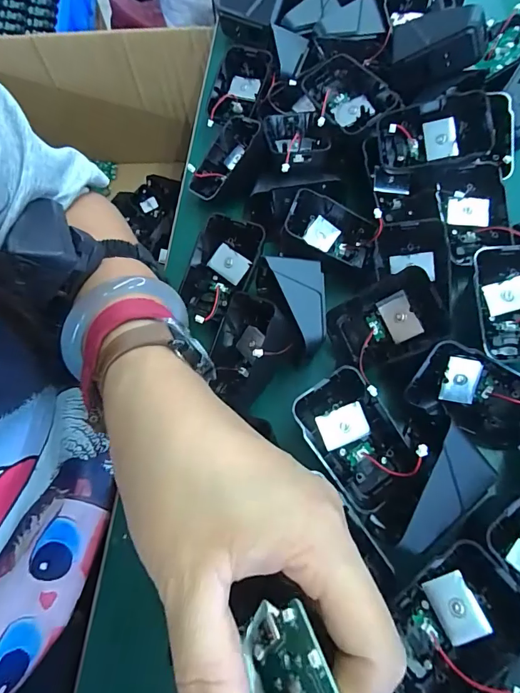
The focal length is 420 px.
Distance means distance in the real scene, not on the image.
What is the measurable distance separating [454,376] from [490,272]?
72mm

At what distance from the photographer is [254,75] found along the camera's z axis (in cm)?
34.9

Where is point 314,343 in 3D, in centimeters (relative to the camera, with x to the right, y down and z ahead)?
(3.3, -0.3, 24.8)

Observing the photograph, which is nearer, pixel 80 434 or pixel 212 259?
pixel 80 434

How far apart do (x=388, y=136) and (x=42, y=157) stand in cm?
22.3

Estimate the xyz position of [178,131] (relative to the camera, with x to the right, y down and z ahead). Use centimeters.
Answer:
(-14.6, -38.4, 71.7)

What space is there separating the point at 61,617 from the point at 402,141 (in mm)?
357

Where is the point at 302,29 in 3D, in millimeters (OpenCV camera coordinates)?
(39, -287, 354)

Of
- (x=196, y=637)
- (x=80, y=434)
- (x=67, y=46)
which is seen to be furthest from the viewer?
(x=67, y=46)

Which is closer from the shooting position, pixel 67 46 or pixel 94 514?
pixel 94 514

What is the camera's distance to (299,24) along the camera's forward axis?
1.160ft

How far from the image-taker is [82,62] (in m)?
0.615

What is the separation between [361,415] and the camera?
0.788 ft

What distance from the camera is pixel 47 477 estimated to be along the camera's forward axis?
0.214 m

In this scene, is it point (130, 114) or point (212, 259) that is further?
point (130, 114)

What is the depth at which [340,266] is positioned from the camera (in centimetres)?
27.0

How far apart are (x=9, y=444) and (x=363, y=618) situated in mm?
151

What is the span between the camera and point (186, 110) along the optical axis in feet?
2.242

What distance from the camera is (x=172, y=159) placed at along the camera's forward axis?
772 millimetres

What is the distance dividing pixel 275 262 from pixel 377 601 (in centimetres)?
18.3

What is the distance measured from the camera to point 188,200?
0.335 meters

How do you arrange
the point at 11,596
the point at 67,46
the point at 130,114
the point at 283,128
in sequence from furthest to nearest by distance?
the point at 130,114, the point at 67,46, the point at 283,128, the point at 11,596

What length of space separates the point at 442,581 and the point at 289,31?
0.425 metres
